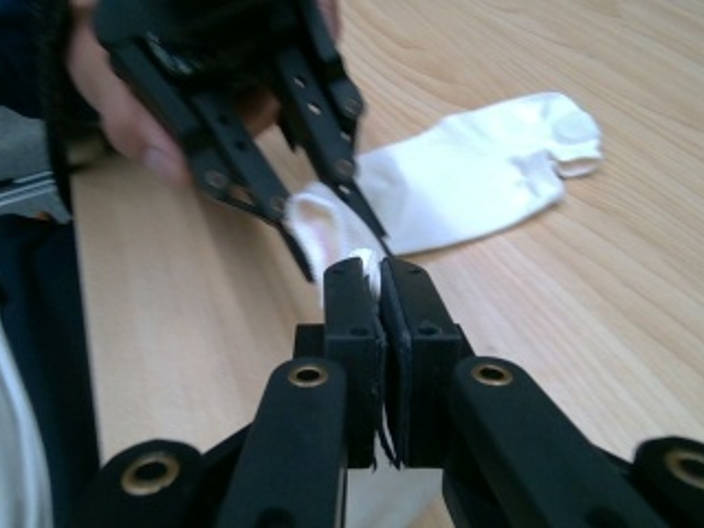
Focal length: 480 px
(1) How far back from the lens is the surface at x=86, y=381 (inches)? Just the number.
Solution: 8.9
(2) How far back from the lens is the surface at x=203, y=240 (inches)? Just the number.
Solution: 9.7
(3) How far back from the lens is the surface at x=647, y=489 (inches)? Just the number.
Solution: 2.2
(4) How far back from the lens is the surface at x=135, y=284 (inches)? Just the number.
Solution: 9.0
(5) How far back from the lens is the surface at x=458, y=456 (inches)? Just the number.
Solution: 2.9
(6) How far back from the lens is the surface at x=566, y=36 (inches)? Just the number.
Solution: 14.3
